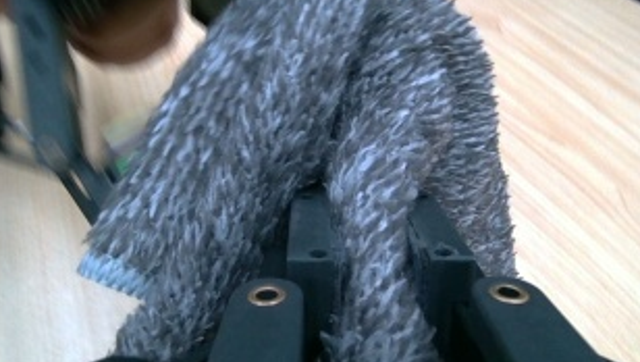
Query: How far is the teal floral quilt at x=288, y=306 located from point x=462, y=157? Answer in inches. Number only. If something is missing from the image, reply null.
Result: null
Query: Point to the cloth. If something is missing from the image, reply null.
Result: x=350, y=148
Query: Estimate the real-world distance between point x=32, y=267 and point x=306, y=173. Answer in inches. Number only.
Result: 7.3
Query: At which pixel can you see the table, and how far away, in inches? If something is missing from the image, reply null.
Result: x=630, y=148, 11.9 inches
Query: What's the straight distance from point x=156, y=78 over to point x=476, y=57? Answer in inches. Number only.
Result: 10.3
